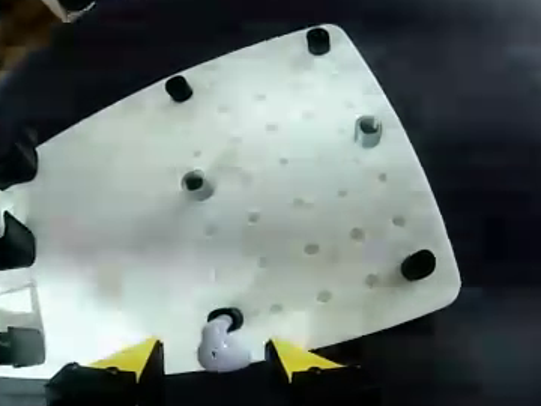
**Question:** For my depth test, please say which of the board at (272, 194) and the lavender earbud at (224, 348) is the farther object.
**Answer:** the board

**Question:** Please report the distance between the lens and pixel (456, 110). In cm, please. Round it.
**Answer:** approximately 14 centimetres

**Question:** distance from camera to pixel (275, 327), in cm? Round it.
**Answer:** approximately 12 centimetres

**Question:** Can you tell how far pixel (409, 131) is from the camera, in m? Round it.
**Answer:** approximately 0.14 metres

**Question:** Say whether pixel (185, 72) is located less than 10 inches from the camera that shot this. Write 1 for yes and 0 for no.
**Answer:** 1

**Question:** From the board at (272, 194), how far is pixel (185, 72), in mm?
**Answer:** approximately 94 millimetres

